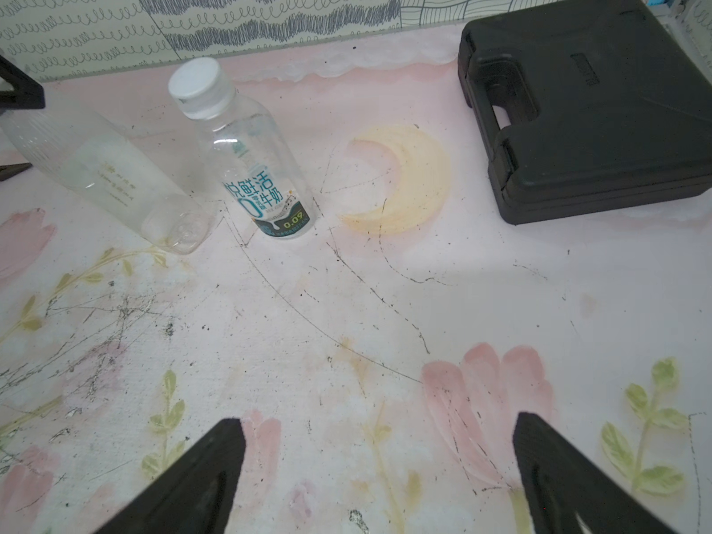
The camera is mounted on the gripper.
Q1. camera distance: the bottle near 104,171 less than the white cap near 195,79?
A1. No

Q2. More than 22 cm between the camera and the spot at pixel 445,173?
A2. Yes

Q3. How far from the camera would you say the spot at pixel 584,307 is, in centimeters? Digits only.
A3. 25.1

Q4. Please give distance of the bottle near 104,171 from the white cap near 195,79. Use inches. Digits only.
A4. 4.9

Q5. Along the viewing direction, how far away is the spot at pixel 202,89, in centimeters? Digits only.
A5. 20.8

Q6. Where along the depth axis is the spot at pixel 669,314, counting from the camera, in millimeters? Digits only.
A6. 235

